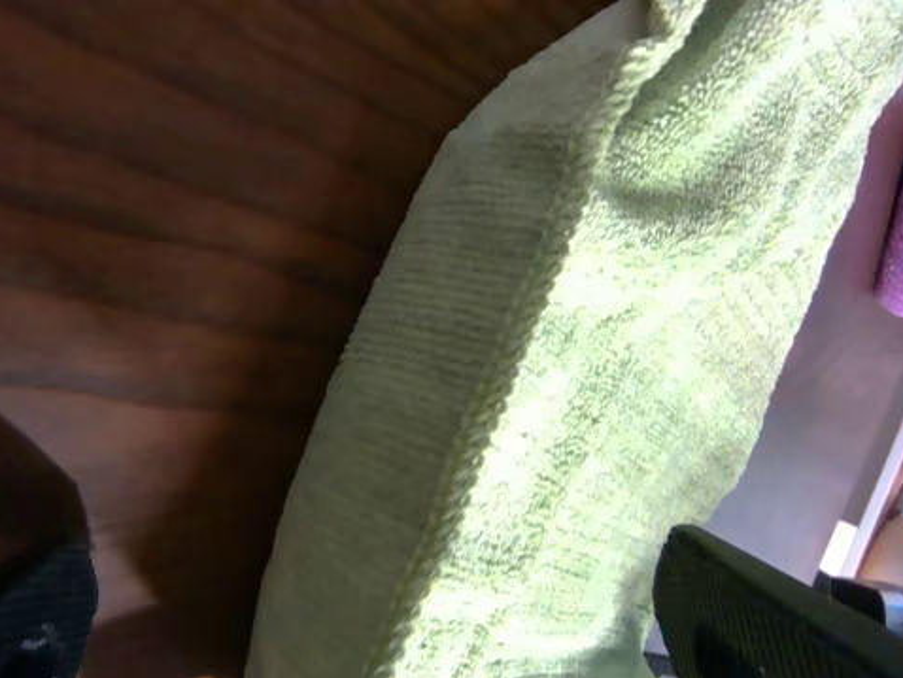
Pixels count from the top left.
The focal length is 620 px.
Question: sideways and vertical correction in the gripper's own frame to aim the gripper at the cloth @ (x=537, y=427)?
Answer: right 5.1 cm and down 2.9 cm

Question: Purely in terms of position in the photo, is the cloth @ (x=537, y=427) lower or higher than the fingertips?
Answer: higher

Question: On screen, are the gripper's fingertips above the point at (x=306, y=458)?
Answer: no

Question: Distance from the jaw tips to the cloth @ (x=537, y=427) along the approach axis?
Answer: ~7.8 cm

